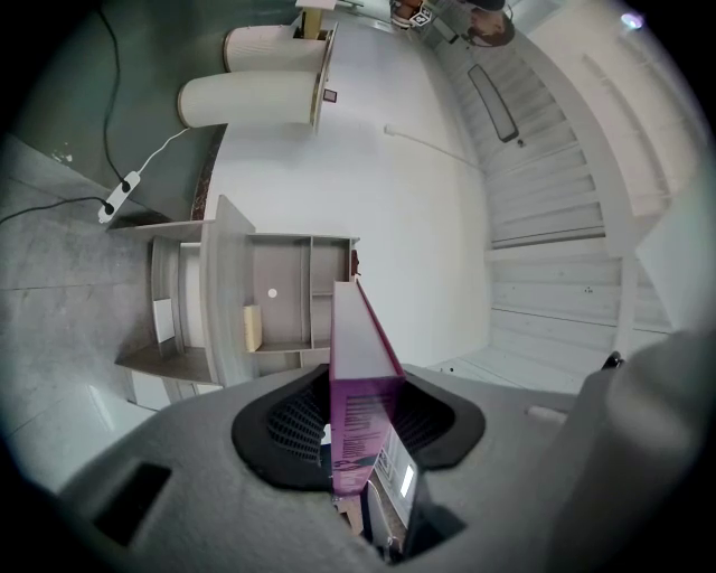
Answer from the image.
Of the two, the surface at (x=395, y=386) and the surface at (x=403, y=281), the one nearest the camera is the surface at (x=395, y=386).
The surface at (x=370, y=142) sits 27.2 cm from the camera.
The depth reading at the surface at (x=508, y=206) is 37.0 cm.
